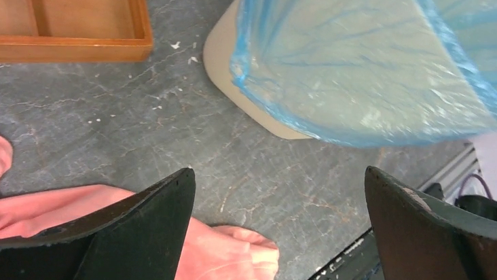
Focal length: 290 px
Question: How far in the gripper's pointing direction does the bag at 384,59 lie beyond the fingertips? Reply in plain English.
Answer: Depth-wise, along the approach, the bag at 384,59 lies in front of the fingers by 6.3 cm.

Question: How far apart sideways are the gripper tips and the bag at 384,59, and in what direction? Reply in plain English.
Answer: The arm's lateral step to align the jaws with the bag at 384,59 is 6.2 cm to the right.

